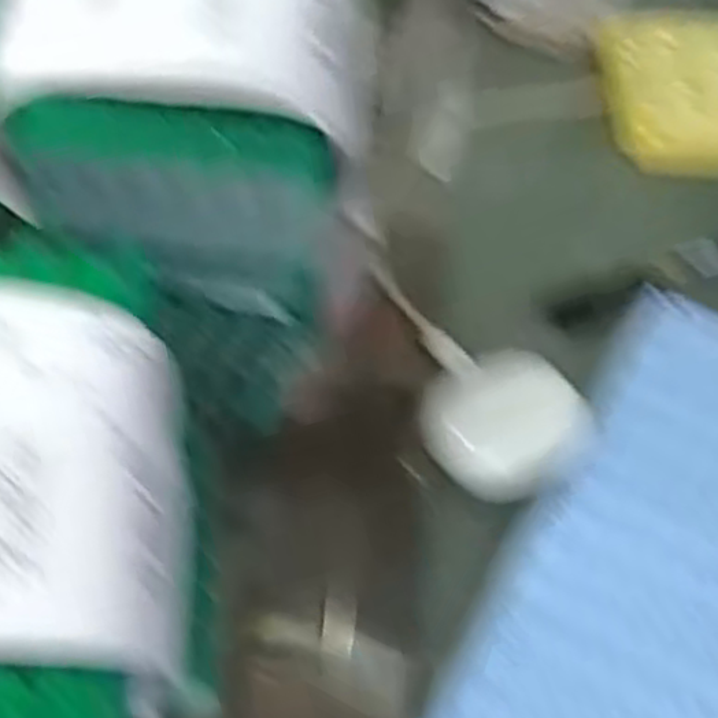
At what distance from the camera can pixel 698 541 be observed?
0.374 metres

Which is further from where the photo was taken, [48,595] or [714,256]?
[714,256]

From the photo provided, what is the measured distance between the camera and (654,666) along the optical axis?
34.3 cm

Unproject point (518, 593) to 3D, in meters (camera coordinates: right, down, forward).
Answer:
(0.057, 0.086, 0.346)

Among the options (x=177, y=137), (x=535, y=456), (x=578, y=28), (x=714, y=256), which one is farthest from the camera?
(x=578, y=28)

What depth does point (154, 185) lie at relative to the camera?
28.6 cm

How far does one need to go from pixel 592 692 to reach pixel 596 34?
32.0cm

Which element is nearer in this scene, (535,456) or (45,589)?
(45,589)

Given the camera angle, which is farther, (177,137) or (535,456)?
(535,456)

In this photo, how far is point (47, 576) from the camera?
19.6 cm

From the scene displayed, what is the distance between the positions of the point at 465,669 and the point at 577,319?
0.559ft

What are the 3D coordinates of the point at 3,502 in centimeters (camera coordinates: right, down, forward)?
(-7.9, 3.1, 19.8)

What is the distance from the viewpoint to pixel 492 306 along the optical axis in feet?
1.414

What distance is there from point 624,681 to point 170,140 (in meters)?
0.236

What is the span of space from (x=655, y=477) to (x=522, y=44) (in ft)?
0.804

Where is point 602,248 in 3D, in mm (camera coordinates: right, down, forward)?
(102, -44, 455)

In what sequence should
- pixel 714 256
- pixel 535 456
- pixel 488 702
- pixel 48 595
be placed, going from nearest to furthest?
pixel 48 595 → pixel 488 702 → pixel 535 456 → pixel 714 256

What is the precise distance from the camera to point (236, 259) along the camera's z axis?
1.006 feet

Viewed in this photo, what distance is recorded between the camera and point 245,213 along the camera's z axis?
0.296 meters

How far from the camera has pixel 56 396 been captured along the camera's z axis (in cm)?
21.2

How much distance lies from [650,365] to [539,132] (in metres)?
0.130

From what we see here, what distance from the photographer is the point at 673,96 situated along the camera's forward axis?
1.641 feet

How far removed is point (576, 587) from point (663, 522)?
4.6 cm
